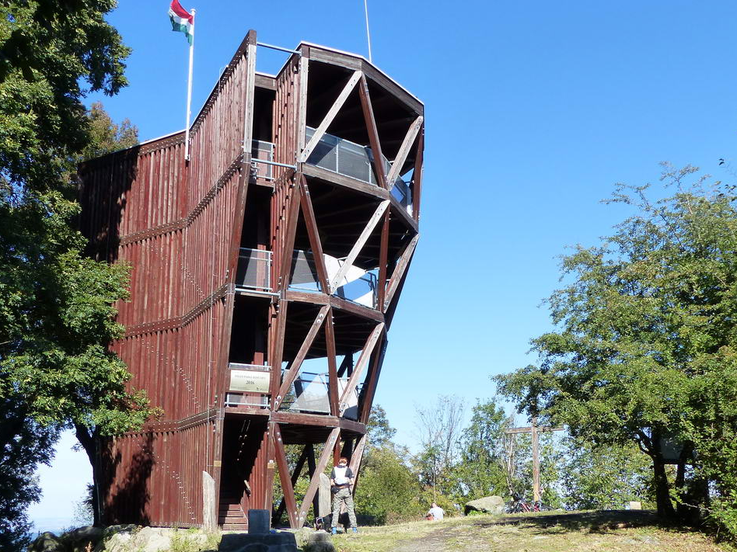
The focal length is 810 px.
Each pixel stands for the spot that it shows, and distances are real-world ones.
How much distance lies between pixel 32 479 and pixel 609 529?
2761cm

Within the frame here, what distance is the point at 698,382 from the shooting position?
16.9 metres

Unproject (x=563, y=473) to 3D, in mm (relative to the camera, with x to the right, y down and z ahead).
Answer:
(13332, 13593, 56337)

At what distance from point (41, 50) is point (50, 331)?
918cm

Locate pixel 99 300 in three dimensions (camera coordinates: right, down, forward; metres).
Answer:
(-9.24, 0.85, 27.56)

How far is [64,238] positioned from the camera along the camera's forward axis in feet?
95.0

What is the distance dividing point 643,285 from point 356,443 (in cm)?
1255

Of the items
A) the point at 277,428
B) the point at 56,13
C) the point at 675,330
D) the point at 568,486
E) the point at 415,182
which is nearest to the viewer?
the point at 56,13

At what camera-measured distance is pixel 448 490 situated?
2324 inches

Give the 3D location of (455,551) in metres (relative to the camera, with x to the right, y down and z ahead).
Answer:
(1.83, 5.80, 17.19)

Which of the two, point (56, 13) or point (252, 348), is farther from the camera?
point (252, 348)

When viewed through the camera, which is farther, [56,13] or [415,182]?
[415,182]

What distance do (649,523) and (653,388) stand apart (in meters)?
5.08

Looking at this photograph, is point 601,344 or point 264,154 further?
point 264,154

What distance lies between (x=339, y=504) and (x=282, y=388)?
4896 millimetres

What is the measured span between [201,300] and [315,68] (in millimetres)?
8874

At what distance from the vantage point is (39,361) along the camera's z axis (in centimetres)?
2477

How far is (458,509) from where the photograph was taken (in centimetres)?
5657

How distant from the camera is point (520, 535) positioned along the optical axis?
66.0 feet

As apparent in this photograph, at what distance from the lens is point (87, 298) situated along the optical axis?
89.1ft

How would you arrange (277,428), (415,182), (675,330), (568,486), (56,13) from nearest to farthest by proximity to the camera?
1. (56,13)
2. (675,330)
3. (277,428)
4. (415,182)
5. (568,486)

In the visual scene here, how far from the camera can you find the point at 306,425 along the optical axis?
2663 cm

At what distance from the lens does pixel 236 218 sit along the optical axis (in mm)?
25526
